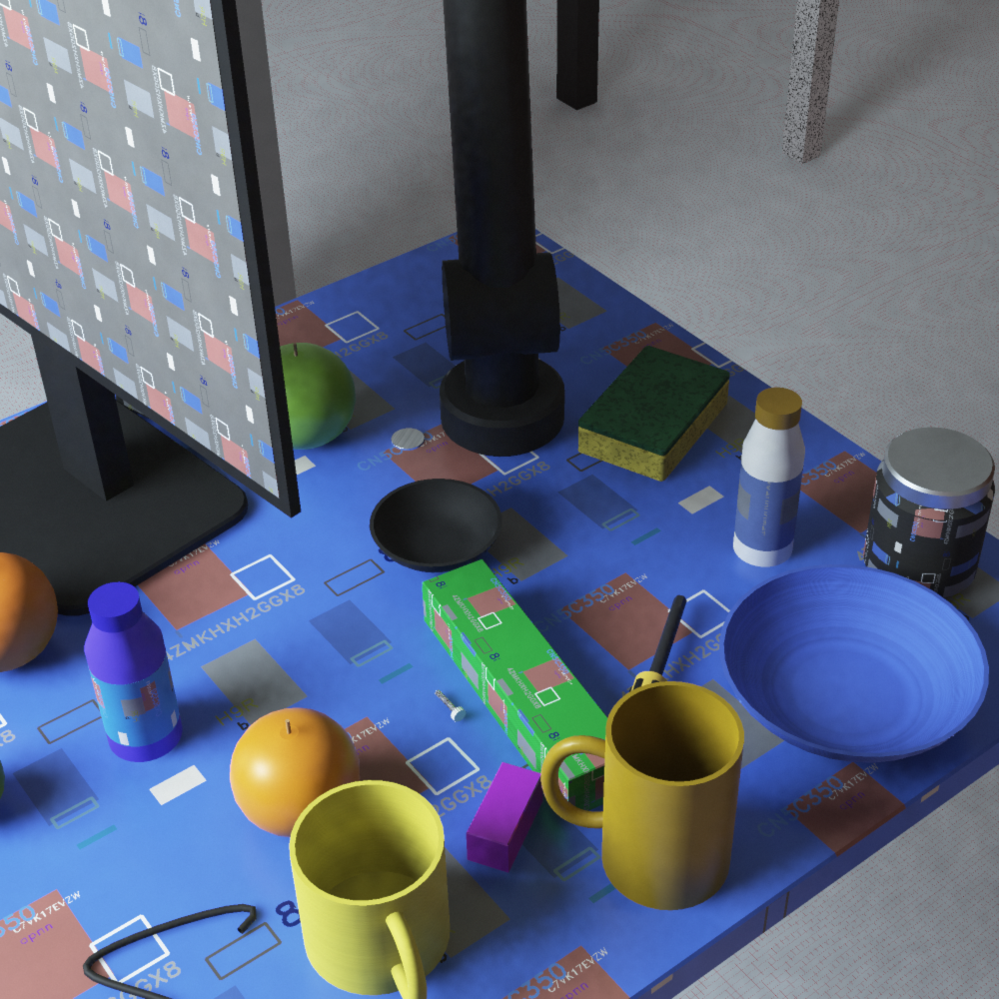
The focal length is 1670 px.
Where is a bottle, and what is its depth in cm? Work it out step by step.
Pixel: (770, 480)
Edge pixels: (741, 473), (801, 480)
Apparent span = √((801 - 741)² + (480 - 473)²) = 60 px
True span ≈ 4.1 cm
Distance from the camera = focal length × true span / apparent span = 1670 × 4.1 / 60 = 114.1 cm
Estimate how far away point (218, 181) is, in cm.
87.3
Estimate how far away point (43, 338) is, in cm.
114.3
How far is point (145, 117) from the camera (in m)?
0.90
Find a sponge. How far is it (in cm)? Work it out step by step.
Pixel: (653, 413)
Edge pixels: (615, 380), (694, 444)
Apparent span = √((694 - 615)² + (444 - 380)²) = 102 px
True span ≈ 8.1 cm
Distance from the camera = focal length × true span / apparent span = 1670 × 8.1 / 102 = 132.6 cm
